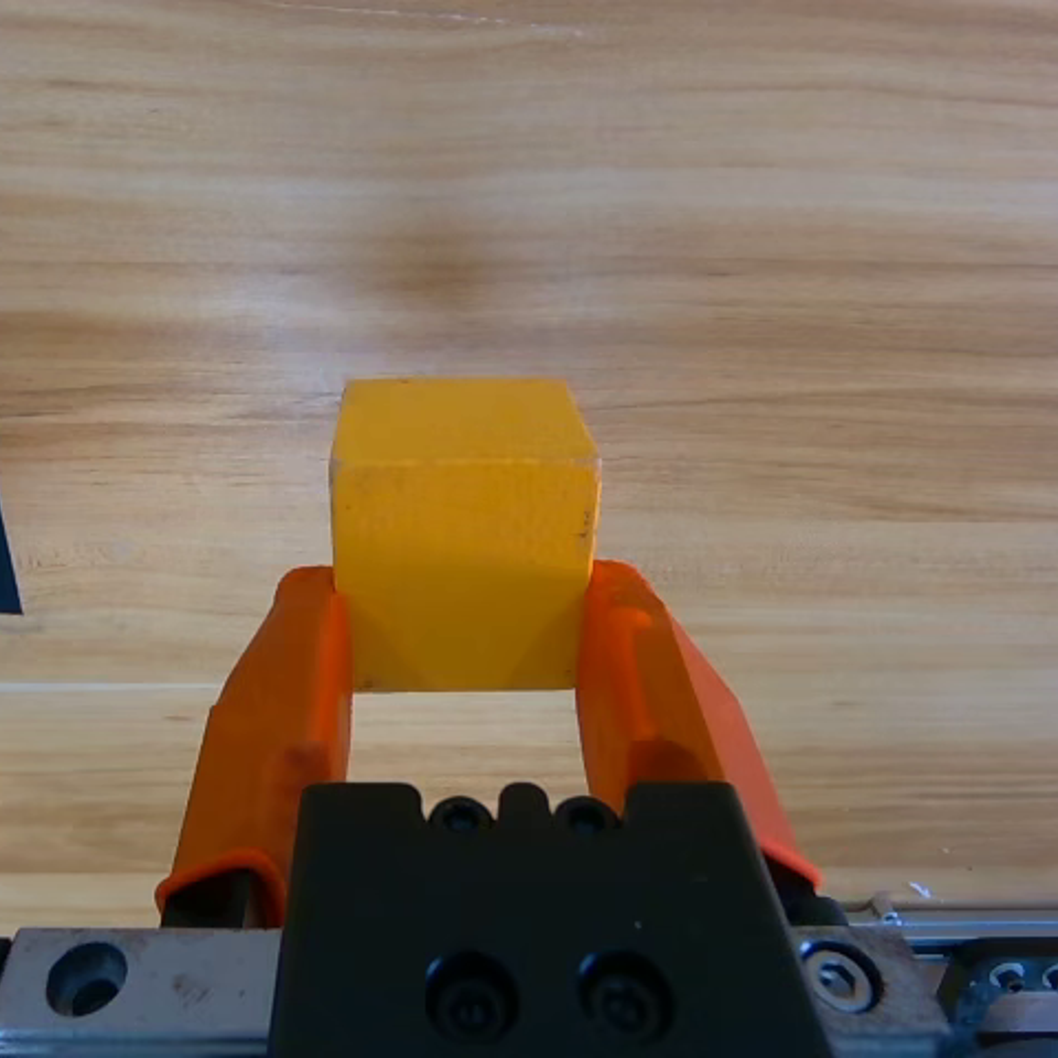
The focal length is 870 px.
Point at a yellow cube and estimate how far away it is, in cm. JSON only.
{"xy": [461, 474], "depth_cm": 12.5}
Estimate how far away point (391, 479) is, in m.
0.126
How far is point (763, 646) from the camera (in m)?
0.294
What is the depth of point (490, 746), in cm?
31.1
